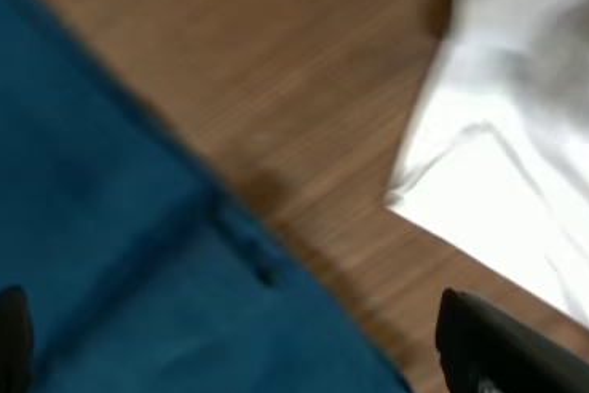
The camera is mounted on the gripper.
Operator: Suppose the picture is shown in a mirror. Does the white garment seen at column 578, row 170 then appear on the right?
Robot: no
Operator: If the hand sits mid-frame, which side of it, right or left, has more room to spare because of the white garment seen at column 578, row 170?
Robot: left
